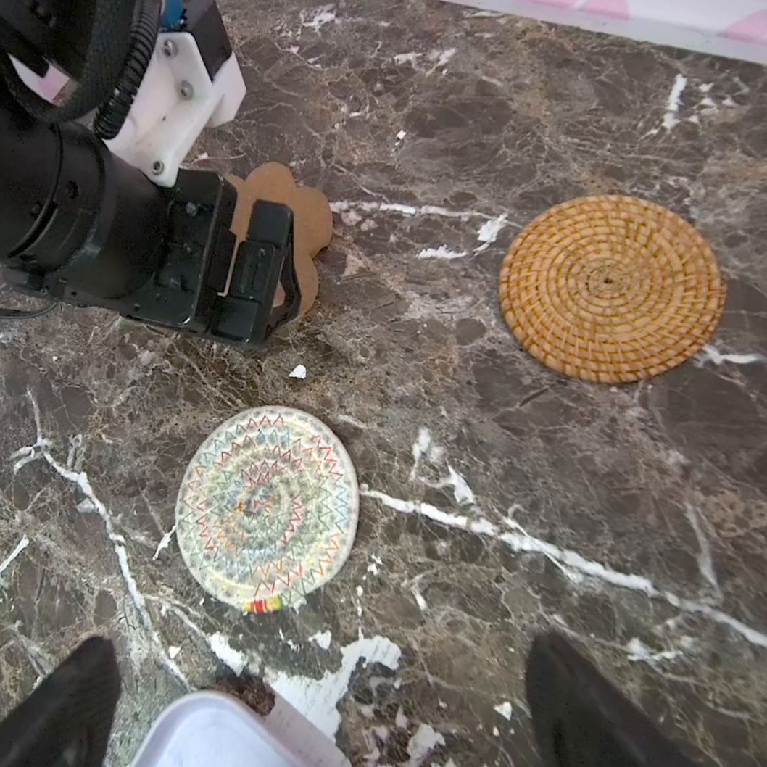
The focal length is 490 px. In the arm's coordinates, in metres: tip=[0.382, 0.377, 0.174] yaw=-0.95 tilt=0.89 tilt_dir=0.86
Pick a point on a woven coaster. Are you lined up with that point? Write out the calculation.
Woven coaster: pixel (271, 494)
Where the gripper would land if it went straight down: (404, 621)
Gap right in the picture ≈ -0.069 m
Gap up in the picture ≈ 0.060 m
Picture right, in the arm's axes = (cos(yaw), sin(yaw)) = (cos(-0.95), sin(-0.95)) = (0.582, -0.813)
Picture up, in the arm's axes = (-sin(yaw), cos(yaw)) = (0.813, 0.582)
Move = gap right * picture right + gap up * picture up = -0.069 * (0.582, -0.813) + 0.060 * (0.813, 0.582) = (0.009, 0.091) m
New position = tip + move = (0.382, 0.377) + (0.009, 0.091) = (0.391, 0.468) m
Length of the move = sqrt(0.009^2 + 0.091^2) = 0.091 m
Lined up (within 0.02 m)? 0.091 >= 0.02, so no
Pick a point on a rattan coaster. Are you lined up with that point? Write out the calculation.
Rattan coaster: pixel (614, 291)
Where the gripper would land if it went straight down: (404, 621)
Gap right in the picture ≈ 0.122 m
Gap up in the picture ≈ 0.152 m
Picture right, in the arm's axes = (cos(yaw), sin(yaw)) = (cos(-0.95), sin(-0.95)) = (0.582, -0.813)
Picture up, in the arm's axes = (-sin(yaw), cos(yaw)) = (0.813, 0.582)
Move = gap right * picture right + gap up * picture up = 0.122 * (0.582, -0.813) + 0.152 * (0.813, 0.582) = (0.195, -0.011) m
New position = tip + move = (0.382, 0.377) + (0.195, -0.011) = (0.577, 0.366) m
Length of the move = sqrt(0.195^2 + (-0.011)^2) = 0.195 m
Lined up (within 0.02 m)? 0.195 >= 0.02, so no
